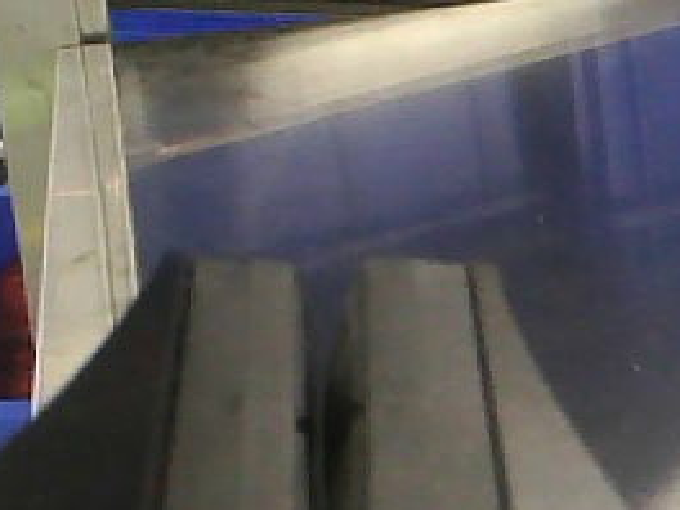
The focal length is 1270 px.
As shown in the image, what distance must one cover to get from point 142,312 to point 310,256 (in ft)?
1.144

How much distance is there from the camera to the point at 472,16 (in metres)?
0.674

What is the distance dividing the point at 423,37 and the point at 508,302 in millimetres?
262

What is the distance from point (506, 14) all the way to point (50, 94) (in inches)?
9.71

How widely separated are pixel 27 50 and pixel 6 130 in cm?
4.6

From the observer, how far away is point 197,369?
0.313 ft

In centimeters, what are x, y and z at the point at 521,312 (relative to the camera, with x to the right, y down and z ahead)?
(5.7, 1.8, 41.2)

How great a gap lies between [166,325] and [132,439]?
16 millimetres

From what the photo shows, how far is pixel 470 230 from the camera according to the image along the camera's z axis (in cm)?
46.0

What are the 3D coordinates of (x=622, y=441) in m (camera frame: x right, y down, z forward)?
(0.075, 0.049, 0.356)

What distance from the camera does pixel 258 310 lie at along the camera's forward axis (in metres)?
0.104

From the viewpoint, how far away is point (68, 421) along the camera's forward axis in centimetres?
9.0

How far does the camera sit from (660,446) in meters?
0.351

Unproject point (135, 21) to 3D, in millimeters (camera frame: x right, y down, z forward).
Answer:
(-112, -127, 685)

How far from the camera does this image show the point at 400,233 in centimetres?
46.1

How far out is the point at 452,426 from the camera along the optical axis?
0.298 feet

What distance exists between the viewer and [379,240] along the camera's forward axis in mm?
458
